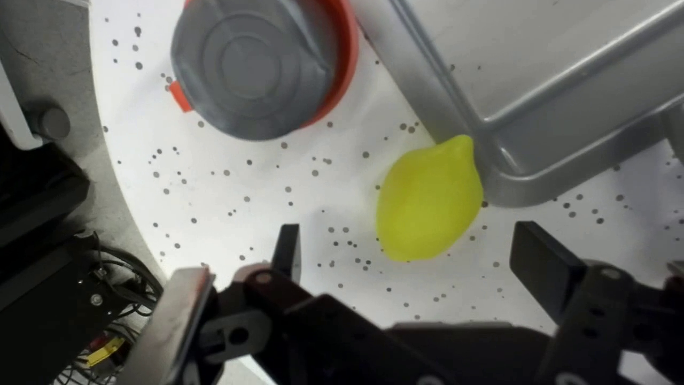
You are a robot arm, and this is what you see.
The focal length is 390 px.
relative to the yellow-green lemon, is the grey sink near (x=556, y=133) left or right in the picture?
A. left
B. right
B
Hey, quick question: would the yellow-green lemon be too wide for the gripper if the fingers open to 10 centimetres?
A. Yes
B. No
B
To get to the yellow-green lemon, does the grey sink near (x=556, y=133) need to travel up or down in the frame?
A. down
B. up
A
